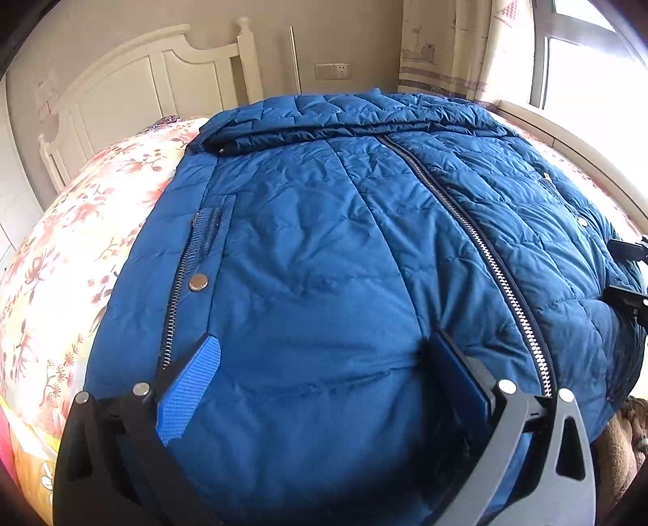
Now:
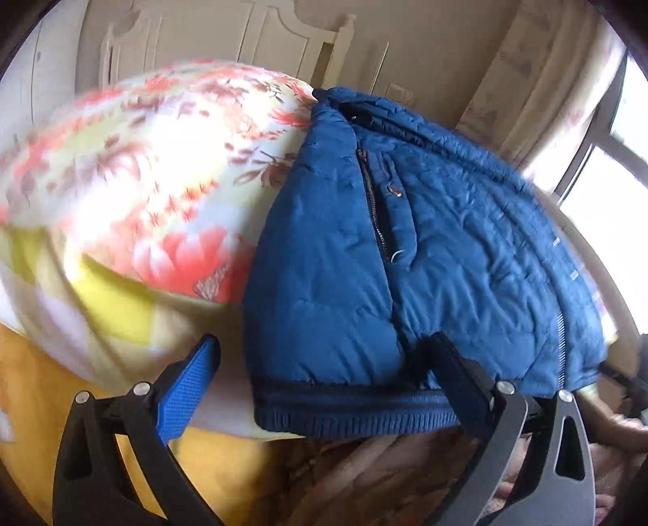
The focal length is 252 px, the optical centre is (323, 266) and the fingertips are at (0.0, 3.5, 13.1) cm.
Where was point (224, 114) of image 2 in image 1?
[84, 243]
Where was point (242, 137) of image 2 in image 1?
[103, 260]
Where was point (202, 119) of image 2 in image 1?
[65, 267]
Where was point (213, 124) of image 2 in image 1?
[74, 266]
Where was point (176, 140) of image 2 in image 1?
[49, 309]
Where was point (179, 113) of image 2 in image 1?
[49, 273]
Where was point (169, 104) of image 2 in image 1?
[46, 264]
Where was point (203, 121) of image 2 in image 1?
[67, 269]
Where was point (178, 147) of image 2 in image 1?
[51, 316]
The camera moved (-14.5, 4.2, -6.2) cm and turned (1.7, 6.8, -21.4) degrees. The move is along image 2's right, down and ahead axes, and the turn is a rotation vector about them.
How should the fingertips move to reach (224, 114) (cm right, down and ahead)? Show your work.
Match in image 1: (84, 243)
Lens distortion: too large to triangulate
Depth: about 20.8 cm
Right of the camera: about -10.1 cm
Down from the camera: about -15.6 cm
From the fingertips = (right, down, depth) - fingertips = (-10.1, -15.6, 20.8) - (0.0, 3.5, 13.1) = (-10.1, -19.1, 7.7) cm
Between the fingers? no
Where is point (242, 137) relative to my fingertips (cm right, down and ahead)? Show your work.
Match in image 1: (103, 260)
Lens distortion: too large to triangulate
Depth: about 21.3 cm
Right of the camera: about -7.9 cm
Down from the camera: about -12.6 cm
From the fingertips = (right, down, depth) - fingertips = (-7.9, -12.6, 21.3) - (0.0, 3.5, 13.1) = (-7.9, -16.1, 8.2) cm
Between the fingers? no
